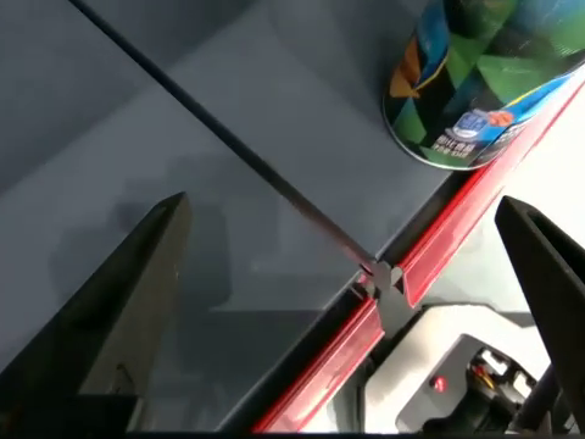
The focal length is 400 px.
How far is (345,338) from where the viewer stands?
0.551 feet

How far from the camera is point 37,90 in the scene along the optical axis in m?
0.195

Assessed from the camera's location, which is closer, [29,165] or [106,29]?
[29,165]

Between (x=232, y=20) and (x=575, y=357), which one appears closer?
(x=575, y=357)

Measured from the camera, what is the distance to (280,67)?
20.6 cm

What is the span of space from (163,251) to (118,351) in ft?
0.102

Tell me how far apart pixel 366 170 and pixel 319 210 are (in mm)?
30

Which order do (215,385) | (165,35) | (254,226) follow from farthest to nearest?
(165,35)
(254,226)
(215,385)

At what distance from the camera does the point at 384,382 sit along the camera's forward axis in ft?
2.710

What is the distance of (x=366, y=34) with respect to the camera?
0.216 metres

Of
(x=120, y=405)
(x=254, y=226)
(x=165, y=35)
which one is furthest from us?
(x=165, y=35)

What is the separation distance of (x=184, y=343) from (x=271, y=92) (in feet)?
0.404

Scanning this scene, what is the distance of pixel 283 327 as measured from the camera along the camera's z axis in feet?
0.539

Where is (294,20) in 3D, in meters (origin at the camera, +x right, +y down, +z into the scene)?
(0.001, -0.106, 0.217)

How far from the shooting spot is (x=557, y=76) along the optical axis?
0.126m

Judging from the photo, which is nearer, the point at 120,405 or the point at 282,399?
the point at 120,405

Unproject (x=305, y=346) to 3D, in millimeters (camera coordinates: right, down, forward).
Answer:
(6, 52, 164)

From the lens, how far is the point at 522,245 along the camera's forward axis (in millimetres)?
109

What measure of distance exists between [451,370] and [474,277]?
37.8 cm

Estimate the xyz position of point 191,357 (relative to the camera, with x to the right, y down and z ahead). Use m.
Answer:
(-0.039, 0.054, 0.159)

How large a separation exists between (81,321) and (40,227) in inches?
4.39

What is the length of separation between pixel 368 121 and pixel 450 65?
62 mm

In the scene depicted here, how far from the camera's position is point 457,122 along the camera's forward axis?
15.6 cm
